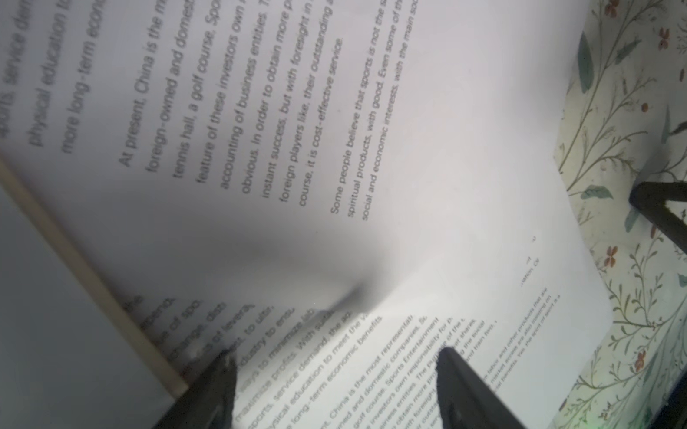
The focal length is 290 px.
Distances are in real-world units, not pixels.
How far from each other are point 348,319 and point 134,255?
75 mm

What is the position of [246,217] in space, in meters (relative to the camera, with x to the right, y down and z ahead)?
(-0.031, 0.001, 0.092)

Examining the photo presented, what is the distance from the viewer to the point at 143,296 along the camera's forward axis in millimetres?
84

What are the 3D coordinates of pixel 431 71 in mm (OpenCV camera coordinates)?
(34, -53, 113)

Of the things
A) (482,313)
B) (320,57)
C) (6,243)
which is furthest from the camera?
(482,313)

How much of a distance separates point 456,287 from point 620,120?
0.15m

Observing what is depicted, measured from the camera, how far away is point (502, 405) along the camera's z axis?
7.4 cm

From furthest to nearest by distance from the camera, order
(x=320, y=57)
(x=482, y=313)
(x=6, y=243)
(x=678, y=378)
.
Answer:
1. (x=678, y=378)
2. (x=482, y=313)
3. (x=320, y=57)
4. (x=6, y=243)

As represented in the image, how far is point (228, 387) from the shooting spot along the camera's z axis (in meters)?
0.09

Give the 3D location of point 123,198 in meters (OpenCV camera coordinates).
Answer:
(-0.060, -0.004, 0.077)

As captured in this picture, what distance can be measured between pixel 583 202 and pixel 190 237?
20.4 centimetres

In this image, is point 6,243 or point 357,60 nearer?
point 6,243

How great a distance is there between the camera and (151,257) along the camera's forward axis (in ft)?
0.27

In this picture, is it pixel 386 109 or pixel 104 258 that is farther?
pixel 386 109

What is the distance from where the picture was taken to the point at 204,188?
86 mm

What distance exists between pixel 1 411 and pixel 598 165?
0.26 meters

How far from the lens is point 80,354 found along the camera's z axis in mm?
79

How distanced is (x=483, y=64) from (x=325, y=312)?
0.12 metres

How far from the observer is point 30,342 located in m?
0.07

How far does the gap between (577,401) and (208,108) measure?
0.27 m

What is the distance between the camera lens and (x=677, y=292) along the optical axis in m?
0.25

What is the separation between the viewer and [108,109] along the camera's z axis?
73 mm
